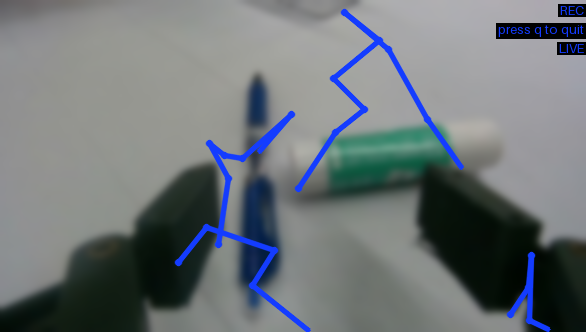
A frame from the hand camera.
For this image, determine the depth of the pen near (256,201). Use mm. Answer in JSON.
{"value_mm": 136}
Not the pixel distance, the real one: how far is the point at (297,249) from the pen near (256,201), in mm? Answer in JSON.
{"value_mm": 28}
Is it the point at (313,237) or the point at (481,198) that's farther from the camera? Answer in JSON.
{"value": "point at (313,237)"}
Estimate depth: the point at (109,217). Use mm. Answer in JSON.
{"value_mm": 145}
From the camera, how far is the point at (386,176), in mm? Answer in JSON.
{"value_mm": 137}
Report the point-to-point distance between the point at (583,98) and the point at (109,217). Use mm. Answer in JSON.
{"value_mm": 283}
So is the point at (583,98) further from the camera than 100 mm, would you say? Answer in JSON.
{"value": true}
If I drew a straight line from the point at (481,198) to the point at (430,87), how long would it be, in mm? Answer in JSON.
{"value_mm": 148}
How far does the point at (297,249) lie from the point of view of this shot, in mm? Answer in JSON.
{"value_mm": 132}
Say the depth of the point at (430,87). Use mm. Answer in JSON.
{"value_mm": 201}
